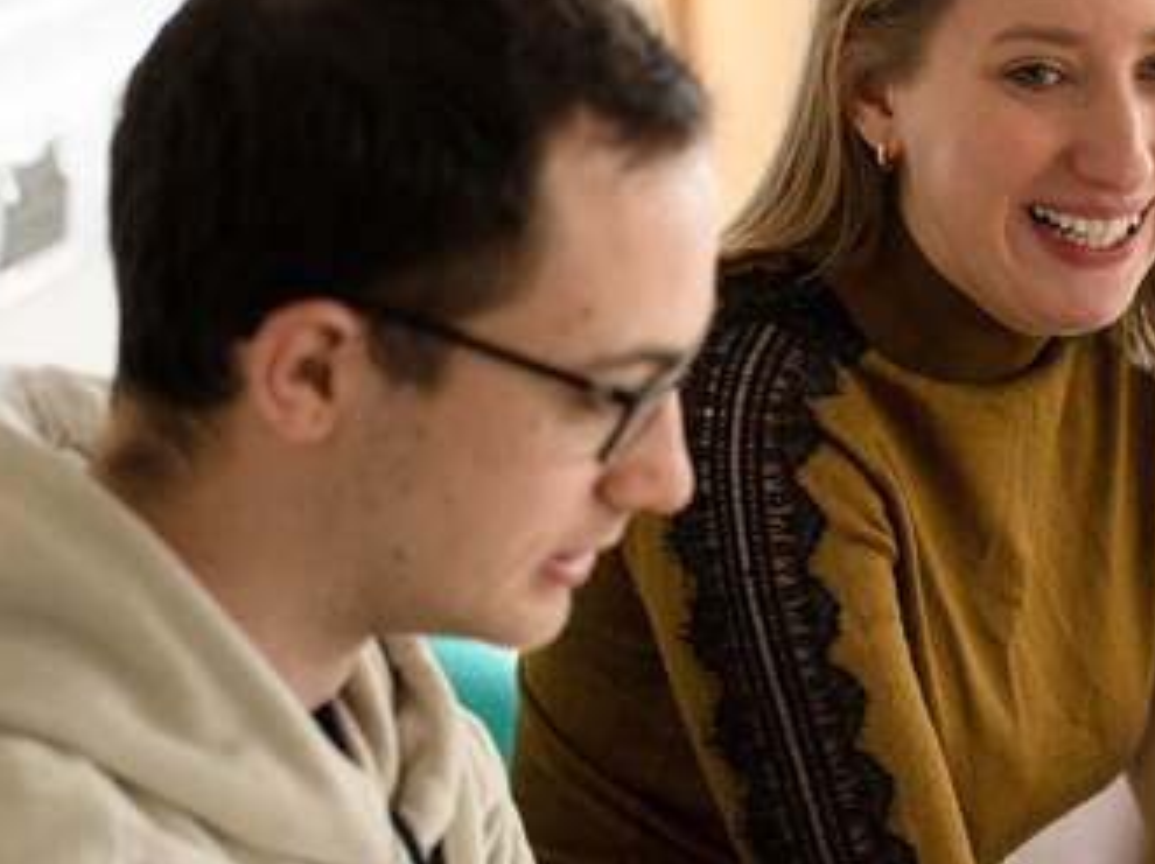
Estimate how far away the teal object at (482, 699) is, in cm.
217.8
